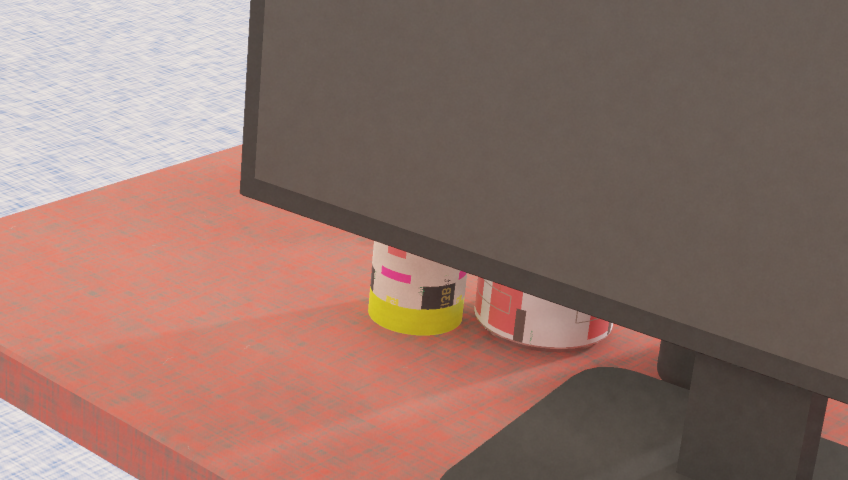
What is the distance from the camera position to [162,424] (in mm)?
883

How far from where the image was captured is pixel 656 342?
1.008m

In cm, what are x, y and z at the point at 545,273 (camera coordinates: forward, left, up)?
(85.9, -5.5, -1.5)

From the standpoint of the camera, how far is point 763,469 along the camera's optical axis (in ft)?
2.756

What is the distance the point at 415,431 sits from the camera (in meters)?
0.898

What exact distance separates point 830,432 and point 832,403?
31 millimetres

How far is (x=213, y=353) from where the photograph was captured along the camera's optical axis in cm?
95.2

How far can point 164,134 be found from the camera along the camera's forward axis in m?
3.423

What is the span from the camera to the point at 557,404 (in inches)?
36.00

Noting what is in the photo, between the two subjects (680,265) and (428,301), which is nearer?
(680,265)

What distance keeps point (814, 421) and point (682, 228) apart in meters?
0.105

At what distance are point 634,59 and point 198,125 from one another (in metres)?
2.727

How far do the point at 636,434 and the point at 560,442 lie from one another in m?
0.039

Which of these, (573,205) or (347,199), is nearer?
(573,205)

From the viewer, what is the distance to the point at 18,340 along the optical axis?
946 millimetres

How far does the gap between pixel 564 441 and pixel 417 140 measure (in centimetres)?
15.5

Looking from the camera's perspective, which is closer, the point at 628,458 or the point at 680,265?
the point at 680,265

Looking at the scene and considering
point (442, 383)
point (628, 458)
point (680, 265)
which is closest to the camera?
point (680, 265)

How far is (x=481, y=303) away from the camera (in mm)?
997

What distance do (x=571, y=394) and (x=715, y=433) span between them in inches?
3.83

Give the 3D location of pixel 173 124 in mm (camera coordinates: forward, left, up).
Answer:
(3473, 457, 211)

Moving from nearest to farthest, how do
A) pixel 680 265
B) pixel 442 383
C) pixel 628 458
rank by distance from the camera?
pixel 680 265
pixel 628 458
pixel 442 383

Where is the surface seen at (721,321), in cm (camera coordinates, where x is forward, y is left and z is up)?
(81.7, -12.8, -3.5)
